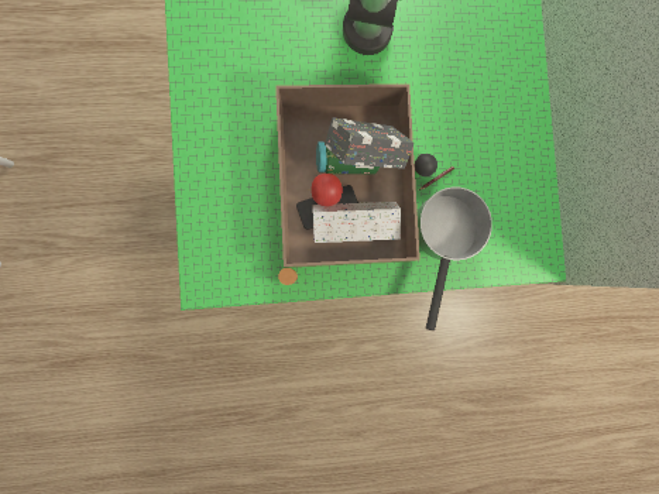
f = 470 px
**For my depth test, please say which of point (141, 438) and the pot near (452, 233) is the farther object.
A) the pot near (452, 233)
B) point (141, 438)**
B

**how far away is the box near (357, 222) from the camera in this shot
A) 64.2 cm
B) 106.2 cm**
B

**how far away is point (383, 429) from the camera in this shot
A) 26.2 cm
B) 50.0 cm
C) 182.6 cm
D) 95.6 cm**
C

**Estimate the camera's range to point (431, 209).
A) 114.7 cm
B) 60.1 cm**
A

